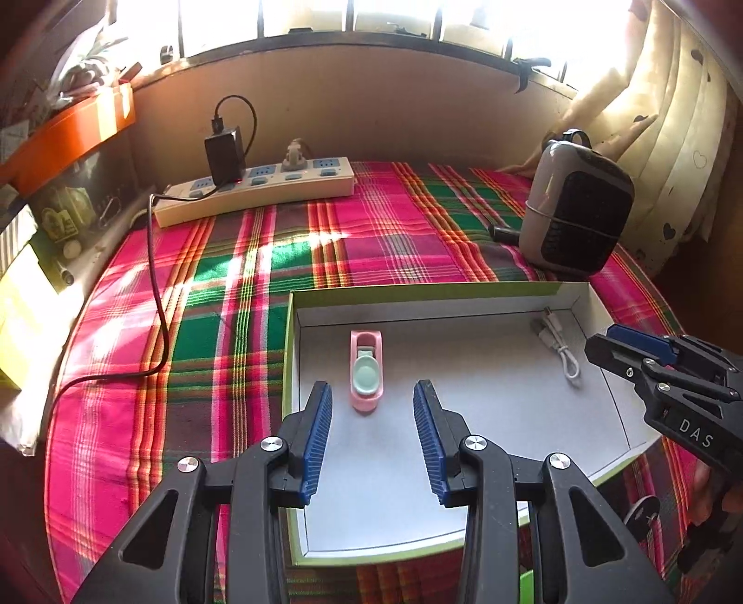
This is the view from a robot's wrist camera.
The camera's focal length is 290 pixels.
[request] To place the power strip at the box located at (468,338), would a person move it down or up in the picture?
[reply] Down
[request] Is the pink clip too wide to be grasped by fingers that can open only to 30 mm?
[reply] No
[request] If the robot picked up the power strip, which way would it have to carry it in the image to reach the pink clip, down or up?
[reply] Down
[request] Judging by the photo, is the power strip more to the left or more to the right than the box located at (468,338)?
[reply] Left
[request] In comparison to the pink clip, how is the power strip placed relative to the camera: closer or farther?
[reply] Farther
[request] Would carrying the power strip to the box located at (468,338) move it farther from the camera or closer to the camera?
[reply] Closer
